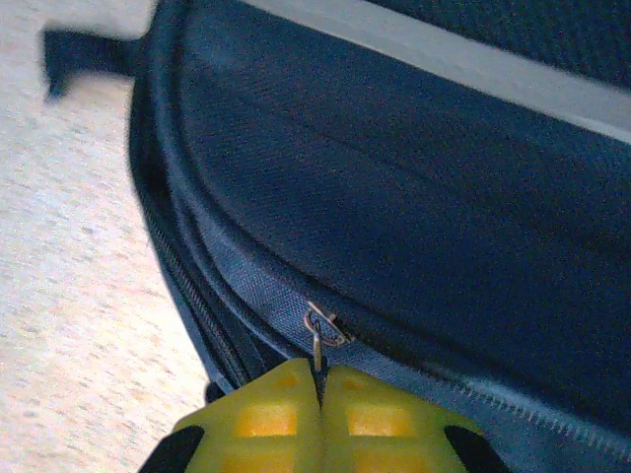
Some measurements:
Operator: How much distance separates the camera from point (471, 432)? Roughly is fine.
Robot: Approximately 6 centimetres.
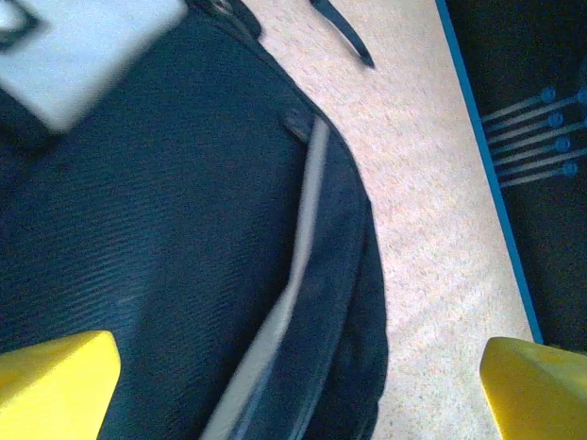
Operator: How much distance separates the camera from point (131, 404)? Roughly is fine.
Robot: Approximately 14 centimetres.
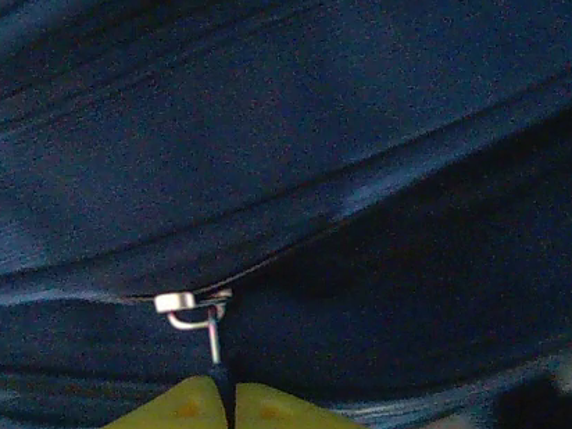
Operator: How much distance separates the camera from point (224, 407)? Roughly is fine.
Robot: Approximately 8 centimetres.
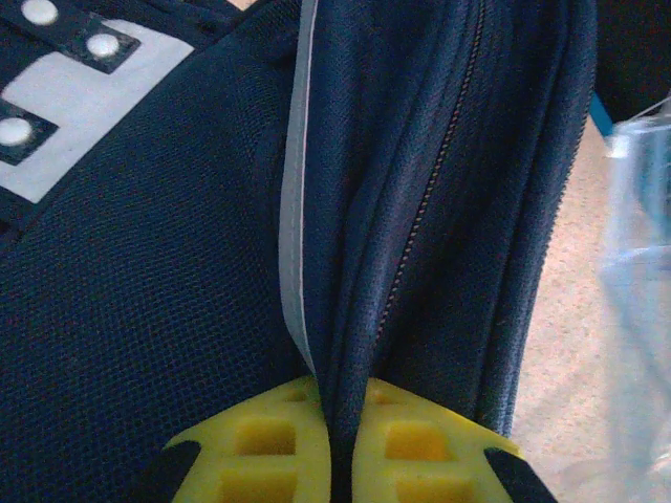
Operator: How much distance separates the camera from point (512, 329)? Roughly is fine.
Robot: Approximately 8 centimetres.
